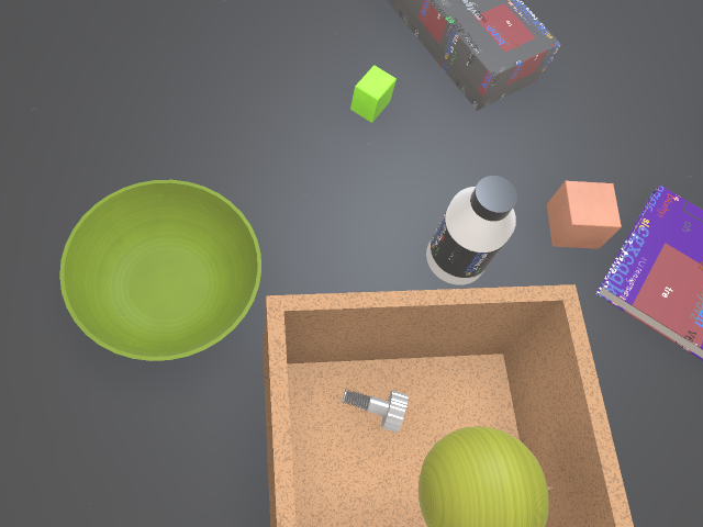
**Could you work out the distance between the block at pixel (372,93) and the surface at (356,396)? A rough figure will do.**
Roughly 0.26 m.

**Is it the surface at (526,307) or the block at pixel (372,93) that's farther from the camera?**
The block at pixel (372,93).

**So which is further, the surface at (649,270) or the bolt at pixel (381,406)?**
The surface at (649,270).

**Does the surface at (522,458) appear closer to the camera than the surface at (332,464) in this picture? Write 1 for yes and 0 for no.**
1

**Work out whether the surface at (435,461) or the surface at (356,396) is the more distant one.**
The surface at (356,396).

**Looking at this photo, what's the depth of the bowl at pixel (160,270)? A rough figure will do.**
Roughly 0.55 m.

